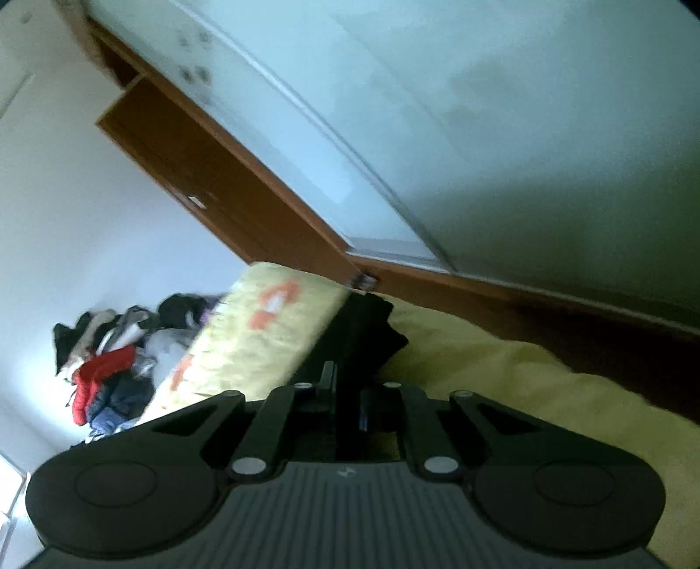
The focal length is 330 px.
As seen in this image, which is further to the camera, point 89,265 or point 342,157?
point 89,265

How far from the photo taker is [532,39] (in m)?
0.201

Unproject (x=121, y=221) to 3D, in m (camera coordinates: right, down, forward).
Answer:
(-1.708, -0.536, 1.991)

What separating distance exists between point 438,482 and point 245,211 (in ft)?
8.247

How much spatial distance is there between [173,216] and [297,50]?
2114 mm

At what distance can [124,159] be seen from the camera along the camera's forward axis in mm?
1920

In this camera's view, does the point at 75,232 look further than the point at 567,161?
Yes

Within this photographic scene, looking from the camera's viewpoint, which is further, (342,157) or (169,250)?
(169,250)

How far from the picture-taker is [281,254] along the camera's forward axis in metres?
2.502

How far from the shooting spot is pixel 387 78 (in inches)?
15.36

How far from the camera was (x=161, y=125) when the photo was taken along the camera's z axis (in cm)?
195.1

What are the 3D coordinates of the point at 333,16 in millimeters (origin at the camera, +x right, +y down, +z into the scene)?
(-22, -370, 324)

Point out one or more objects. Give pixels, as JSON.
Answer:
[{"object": "pants", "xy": [359, 333]}]

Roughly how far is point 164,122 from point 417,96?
2.394 metres

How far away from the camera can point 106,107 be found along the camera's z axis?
5.764 ft

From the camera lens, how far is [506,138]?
35.1 centimetres

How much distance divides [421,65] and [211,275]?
230.8 cm

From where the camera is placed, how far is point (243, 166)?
2.295 meters
